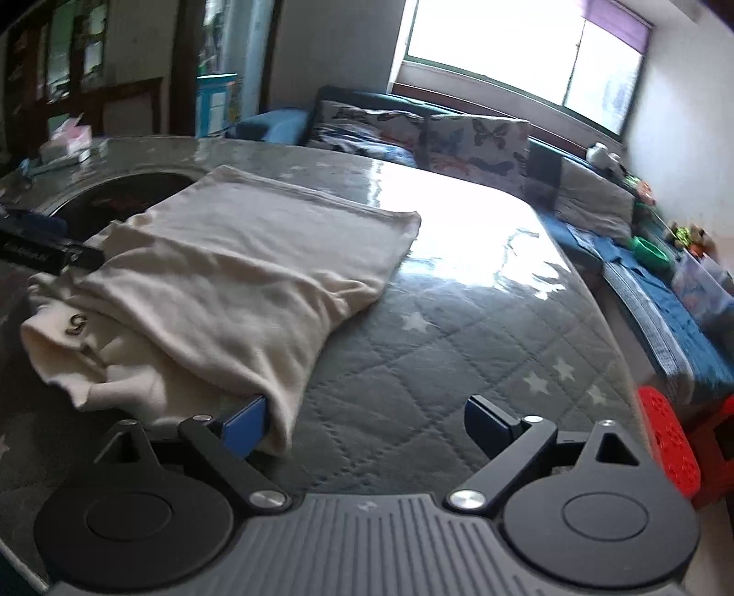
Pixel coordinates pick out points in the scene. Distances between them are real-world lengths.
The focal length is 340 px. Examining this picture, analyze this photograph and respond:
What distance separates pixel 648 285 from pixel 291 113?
210.8cm

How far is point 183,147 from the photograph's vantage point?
0.540 m

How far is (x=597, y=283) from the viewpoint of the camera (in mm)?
1469

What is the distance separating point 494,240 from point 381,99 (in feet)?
5.951

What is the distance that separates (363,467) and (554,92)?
3.229 m

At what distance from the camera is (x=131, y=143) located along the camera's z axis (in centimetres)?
55.8

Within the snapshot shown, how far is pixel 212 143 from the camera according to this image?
22.29 inches

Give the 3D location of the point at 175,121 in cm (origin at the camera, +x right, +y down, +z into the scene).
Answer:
(-153.1, -157.5, 208.4)

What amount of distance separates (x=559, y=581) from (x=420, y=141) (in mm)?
2102

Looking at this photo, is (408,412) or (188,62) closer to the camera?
(408,412)

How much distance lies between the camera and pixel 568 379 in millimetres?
242

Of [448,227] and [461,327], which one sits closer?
[461,327]

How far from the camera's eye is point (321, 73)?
5.814ft

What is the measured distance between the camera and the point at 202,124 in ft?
8.910

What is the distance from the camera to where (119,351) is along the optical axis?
167 millimetres

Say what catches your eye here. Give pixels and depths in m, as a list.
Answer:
- small metal emblem (75, 323): 0.169 m
- quilted counter (459, 344): 0.251 m

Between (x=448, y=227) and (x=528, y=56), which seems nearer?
(x=448, y=227)

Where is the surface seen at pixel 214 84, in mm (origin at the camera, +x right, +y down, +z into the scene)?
(-1495, -2305, 2547)
